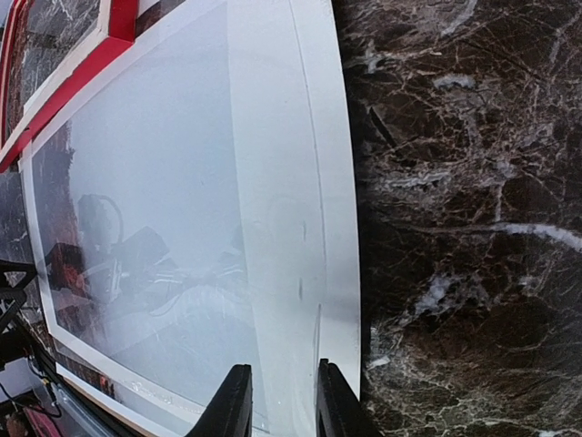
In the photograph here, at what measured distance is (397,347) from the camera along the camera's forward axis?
112 millimetres

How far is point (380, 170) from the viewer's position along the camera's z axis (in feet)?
0.35

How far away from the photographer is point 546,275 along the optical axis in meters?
0.08

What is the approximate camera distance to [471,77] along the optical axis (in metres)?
0.09

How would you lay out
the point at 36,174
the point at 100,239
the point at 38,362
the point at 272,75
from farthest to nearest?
the point at 38,362 → the point at 36,174 → the point at 100,239 → the point at 272,75

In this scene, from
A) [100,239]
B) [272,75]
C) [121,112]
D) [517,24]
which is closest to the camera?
[517,24]

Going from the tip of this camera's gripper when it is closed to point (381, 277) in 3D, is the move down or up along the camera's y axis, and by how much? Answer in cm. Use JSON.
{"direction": "up", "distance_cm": 3.0}

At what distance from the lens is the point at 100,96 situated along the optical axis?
0.18 meters

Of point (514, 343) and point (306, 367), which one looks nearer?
point (514, 343)

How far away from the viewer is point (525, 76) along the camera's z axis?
7.7cm

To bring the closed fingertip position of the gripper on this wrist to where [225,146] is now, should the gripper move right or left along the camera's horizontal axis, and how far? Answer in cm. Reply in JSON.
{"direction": "left", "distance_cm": 2.5}

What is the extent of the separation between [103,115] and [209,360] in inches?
6.82

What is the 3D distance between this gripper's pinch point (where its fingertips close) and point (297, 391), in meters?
0.05

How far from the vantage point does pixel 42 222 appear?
0.904 ft

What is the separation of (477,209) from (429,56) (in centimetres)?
5.6

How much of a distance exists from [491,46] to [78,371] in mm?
453

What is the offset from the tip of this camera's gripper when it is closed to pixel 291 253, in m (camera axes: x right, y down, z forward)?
(0.003, -0.038, 0.031)

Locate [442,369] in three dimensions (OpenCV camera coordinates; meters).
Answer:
(0.064, 0.060, 0.104)

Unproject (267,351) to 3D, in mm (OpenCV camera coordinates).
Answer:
(-7, 63, 138)

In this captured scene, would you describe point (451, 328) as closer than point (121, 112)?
Yes

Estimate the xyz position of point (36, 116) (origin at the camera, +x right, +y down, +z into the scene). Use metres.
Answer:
(-0.233, -0.097, 0.221)

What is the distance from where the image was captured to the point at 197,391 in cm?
17.0

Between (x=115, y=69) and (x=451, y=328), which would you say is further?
(x=115, y=69)

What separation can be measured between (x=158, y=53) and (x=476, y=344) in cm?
20.8

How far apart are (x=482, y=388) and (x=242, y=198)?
0.13m

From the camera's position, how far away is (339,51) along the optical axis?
108mm

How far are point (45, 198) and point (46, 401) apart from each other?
2.011 ft
